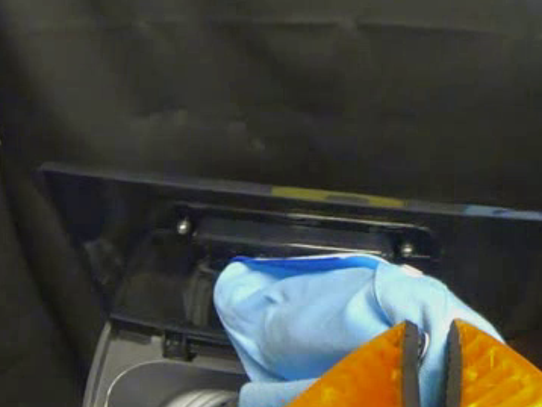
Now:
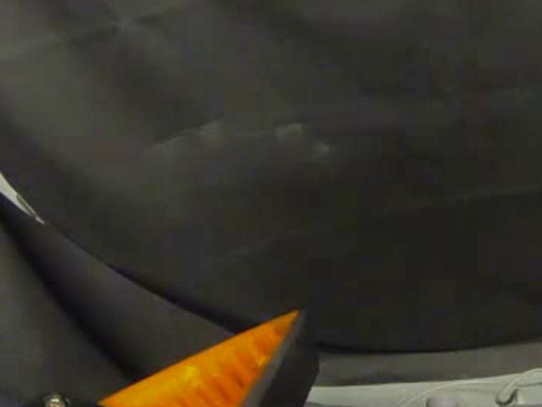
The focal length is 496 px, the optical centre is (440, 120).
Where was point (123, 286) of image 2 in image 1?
[67, 241]
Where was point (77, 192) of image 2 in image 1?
[58, 150]
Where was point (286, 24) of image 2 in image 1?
[252, 48]
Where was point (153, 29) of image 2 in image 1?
[158, 33]
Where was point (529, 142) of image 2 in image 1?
[406, 160]
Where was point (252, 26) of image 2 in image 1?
[228, 45]
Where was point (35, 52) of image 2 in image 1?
[65, 30]
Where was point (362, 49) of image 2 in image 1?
[300, 74]
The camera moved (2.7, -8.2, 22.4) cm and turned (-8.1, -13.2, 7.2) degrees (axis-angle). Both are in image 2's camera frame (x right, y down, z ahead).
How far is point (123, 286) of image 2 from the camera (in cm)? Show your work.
In image 1: (67, 241)
Lens distortion: too large to triangulate
Depth by eye ≈ 60.1 cm
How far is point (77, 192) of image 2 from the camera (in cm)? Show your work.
In image 1: (58, 150)
Lens distortion: too large to triangulate
Depth by eye ≈ 50.2 cm
